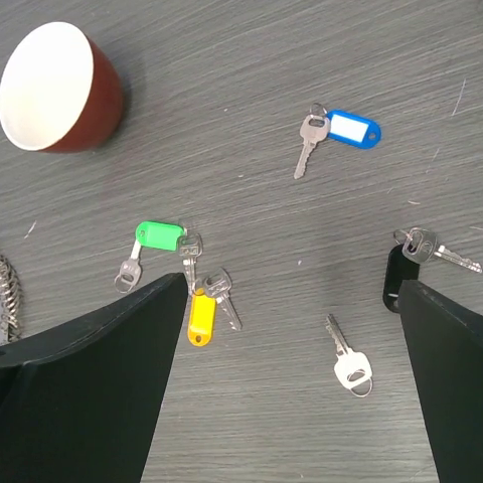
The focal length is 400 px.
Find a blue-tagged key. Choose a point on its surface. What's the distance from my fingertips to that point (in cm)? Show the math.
Where the fingertips would meet: pixel (290, 288), depth ≈ 14.9 cm
Blue-tagged key: pixel (352, 130), depth ≈ 29.9 cm
Forward = object depth - fingertip depth = 29.9 - 14.9 = 15.0 cm
Right of the fingertips ≈ 4.5 cm
Down from the fingertips ≈ -10.2 cm
Total distance = √(forward² + right² + down²) = √(15.0² + 4.5² + (-10.2)²) = 18.7 cm
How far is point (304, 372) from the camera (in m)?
0.294
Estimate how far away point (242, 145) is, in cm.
33.5
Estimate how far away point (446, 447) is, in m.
0.105
